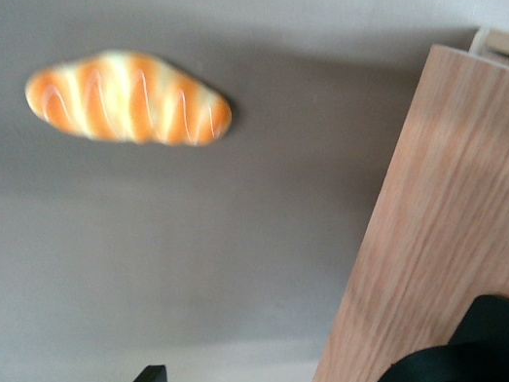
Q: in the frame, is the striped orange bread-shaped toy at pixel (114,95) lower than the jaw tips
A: No
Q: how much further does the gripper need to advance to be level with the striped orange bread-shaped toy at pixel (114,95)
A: Approximately 115 millimetres
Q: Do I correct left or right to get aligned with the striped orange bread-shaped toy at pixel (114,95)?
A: Left
